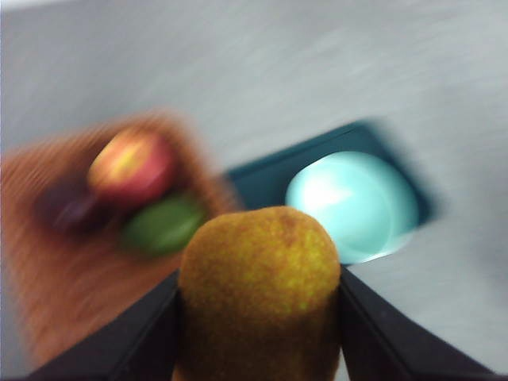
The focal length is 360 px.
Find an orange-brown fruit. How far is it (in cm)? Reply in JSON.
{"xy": [259, 274], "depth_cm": 9.4}
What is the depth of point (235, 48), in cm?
54.6
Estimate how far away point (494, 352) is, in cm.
40.2
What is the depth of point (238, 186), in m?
0.437
